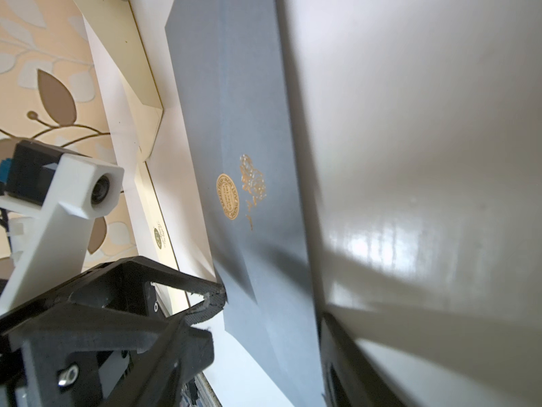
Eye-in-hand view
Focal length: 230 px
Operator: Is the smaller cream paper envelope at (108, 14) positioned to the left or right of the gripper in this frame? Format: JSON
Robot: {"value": "left"}
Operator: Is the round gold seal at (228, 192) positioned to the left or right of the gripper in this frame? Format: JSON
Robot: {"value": "left"}
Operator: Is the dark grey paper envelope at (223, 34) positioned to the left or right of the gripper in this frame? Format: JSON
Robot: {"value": "left"}
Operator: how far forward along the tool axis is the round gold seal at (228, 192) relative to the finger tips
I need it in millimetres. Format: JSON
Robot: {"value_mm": 63}
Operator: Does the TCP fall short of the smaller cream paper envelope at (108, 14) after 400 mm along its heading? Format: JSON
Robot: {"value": false}
